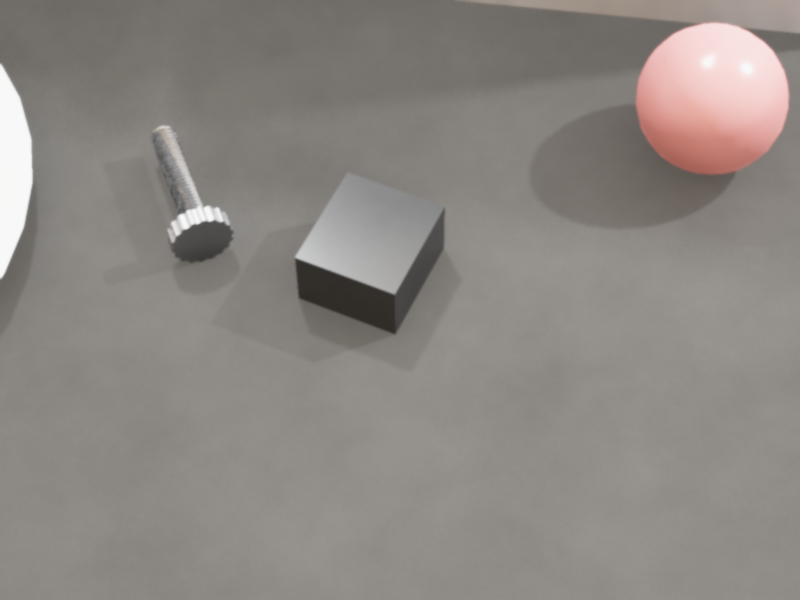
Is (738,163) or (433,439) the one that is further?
(738,163)

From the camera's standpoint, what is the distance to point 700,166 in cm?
70.0

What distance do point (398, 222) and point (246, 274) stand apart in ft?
0.204

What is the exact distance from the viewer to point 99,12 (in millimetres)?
779

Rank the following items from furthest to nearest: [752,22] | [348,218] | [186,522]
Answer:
[752,22], [348,218], [186,522]

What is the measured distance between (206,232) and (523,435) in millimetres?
139

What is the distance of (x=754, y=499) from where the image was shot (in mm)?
642

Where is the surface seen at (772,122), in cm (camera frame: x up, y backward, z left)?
(6.5, -69.2, -13.7)

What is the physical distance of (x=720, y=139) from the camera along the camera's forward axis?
687 millimetres

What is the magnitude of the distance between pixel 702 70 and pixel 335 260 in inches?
5.94

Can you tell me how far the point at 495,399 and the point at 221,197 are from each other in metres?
0.138

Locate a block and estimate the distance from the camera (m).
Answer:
(370, 252), 0.673 m

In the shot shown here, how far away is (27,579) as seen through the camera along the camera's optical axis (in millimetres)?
626

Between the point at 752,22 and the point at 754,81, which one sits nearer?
the point at 754,81

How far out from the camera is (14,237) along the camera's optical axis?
68.9cm

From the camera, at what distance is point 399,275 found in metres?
0.667

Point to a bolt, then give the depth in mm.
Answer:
[193,220], 684 mm

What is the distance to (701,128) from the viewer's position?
0.686 metres

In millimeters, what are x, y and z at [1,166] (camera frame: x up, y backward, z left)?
(51, -711, 151)
